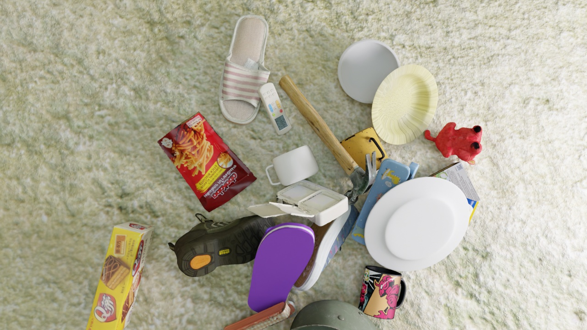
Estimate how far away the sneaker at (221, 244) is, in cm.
94.6
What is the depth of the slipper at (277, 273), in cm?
92.4
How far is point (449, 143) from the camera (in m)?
0.945
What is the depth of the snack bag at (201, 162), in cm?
97.5
